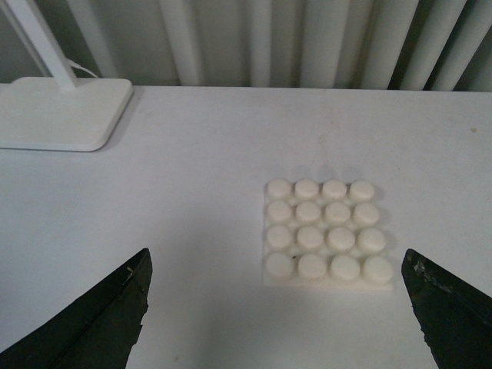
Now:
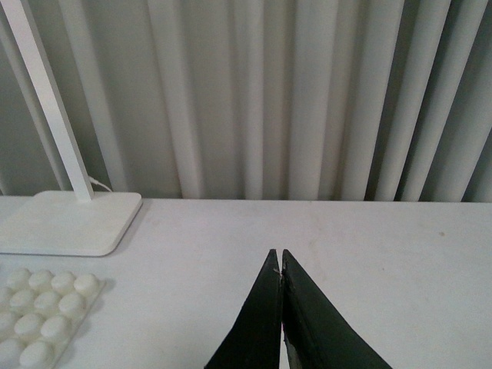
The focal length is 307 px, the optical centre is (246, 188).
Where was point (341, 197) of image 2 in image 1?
[361, 85]
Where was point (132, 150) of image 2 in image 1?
[116, 25]
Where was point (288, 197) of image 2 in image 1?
[299, 84]
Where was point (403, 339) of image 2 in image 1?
[410, 242]
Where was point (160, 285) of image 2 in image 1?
[155, 182]
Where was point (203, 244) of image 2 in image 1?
[201, 138]
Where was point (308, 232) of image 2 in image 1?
[319, 126]
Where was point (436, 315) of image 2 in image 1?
[449, 219]
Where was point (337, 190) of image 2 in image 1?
[357, 76]
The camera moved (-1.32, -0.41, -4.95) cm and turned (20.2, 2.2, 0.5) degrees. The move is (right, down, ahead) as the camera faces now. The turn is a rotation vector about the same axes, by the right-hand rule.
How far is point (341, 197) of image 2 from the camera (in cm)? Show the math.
Same point in image 1: (361, 85)
Lens distortion: small
Without the rotation = (361, 85) rotated by (-20.2, -2.2, -0.5) degrees = (342, 197)
Disparity in x = 342 - 341 = 1 px, too small to triangulate
Estimated depth ~ 63.0 cm
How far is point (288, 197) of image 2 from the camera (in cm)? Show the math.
Same point in image 1: (299, 84)
Lens distortion: small
Without the rotation = (299, 84) rotated by (-20.2, -2.2, -0.5) degrees = (284, 196)
Disparity in x = 284 - 288 = -4 px, too small to triangulate
Estimated depth ~ 63.9 cm
